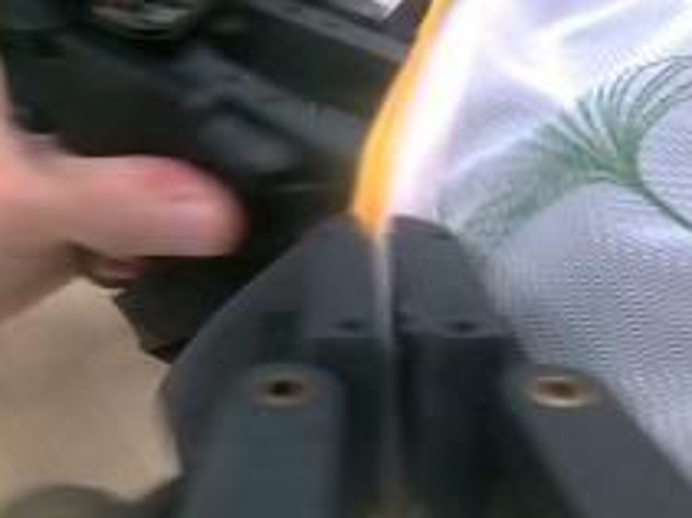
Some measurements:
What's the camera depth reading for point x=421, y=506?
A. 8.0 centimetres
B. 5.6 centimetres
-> A
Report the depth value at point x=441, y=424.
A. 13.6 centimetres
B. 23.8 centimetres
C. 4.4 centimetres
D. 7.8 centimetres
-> D
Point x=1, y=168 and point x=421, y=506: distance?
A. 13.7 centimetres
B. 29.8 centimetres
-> A
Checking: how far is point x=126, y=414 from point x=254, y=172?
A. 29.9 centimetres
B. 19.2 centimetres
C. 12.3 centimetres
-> C
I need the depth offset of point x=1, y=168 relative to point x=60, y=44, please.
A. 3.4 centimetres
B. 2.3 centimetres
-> B
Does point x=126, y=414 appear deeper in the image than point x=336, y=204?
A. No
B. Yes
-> B
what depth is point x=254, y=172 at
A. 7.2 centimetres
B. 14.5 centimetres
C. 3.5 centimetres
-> B
